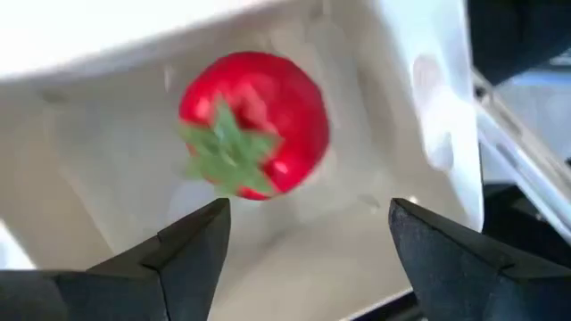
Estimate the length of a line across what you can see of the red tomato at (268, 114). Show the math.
Actual size ≈ 6.1 cm
Opposite edges: (206, 68), (323, 155)
Size in the image = √((323 − 206)² + (155 − 68)²) = 146 px
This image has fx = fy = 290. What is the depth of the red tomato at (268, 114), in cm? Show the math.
Depth = focal length × actual size / size in the image = 290 × 6.1 / 146 = 12.1 cm
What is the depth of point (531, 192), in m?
0.179
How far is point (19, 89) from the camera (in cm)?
14.6
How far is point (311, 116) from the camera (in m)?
0.119
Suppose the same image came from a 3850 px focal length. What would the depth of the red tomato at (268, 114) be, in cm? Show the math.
Depth = focal length × actual size / size in the image = 3850 × 6.1 / 146 = 160.9 cm
